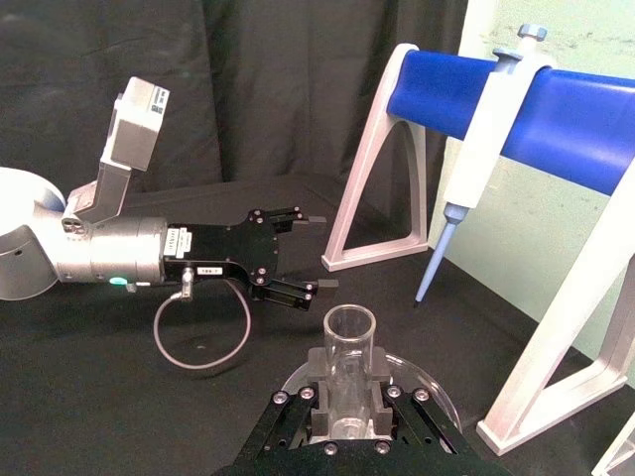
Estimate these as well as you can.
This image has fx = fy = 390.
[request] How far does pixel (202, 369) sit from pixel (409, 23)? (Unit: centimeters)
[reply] 69.6 cm
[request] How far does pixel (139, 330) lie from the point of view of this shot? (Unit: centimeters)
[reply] 40.4 cm
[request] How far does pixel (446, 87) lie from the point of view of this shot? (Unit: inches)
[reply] 14.5 in
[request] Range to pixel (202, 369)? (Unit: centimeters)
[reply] 36.5 cm
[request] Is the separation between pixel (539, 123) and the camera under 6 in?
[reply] No
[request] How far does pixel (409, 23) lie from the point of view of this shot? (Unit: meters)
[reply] 0.725 m
